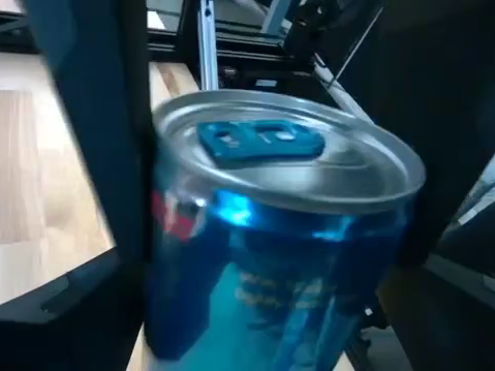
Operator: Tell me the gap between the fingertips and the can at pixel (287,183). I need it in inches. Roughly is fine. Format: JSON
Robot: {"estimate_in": 2}
